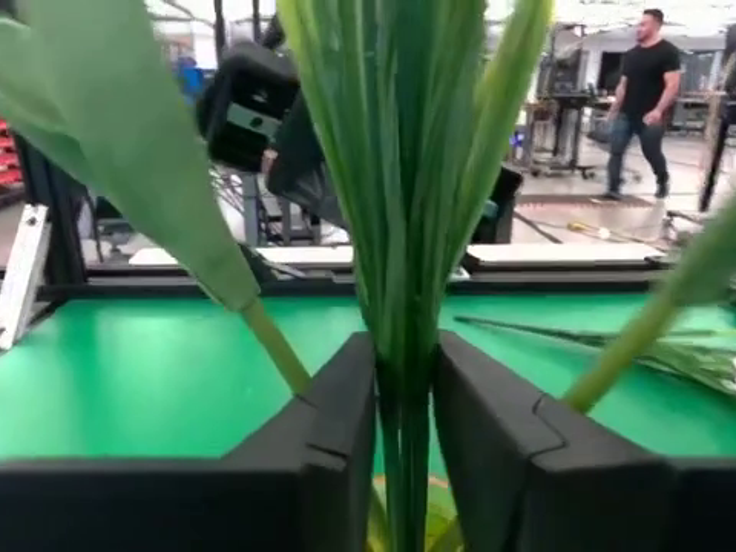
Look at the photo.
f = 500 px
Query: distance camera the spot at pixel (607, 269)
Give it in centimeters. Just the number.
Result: 62.9
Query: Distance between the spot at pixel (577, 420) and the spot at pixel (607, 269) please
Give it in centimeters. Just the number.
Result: 62.4
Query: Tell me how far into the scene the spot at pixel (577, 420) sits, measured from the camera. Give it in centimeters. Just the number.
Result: 6.7
